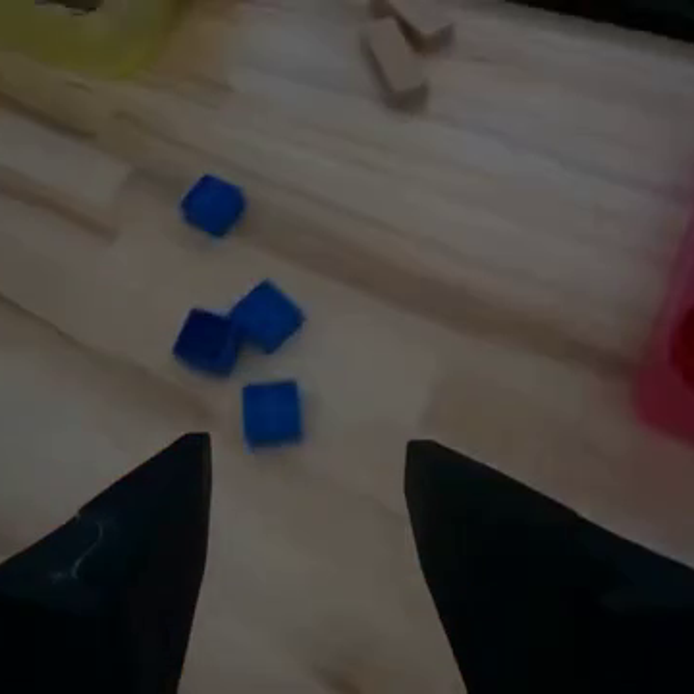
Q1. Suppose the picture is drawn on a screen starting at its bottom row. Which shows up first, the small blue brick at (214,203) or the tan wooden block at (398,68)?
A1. The small blue brick

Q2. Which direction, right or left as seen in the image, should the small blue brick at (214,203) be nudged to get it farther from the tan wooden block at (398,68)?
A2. Left

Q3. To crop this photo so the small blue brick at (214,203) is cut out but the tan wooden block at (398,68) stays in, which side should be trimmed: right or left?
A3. Left

